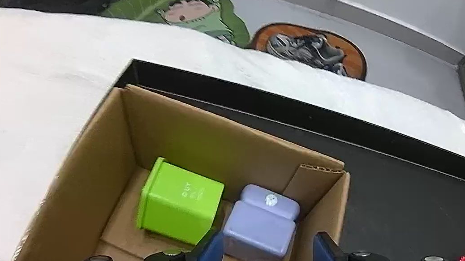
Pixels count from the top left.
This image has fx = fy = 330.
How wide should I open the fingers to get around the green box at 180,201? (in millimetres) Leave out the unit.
53
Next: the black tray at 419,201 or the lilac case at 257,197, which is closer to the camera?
lilac case
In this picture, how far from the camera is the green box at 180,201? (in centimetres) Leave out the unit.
21.7
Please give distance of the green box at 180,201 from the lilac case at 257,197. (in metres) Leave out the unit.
0.055
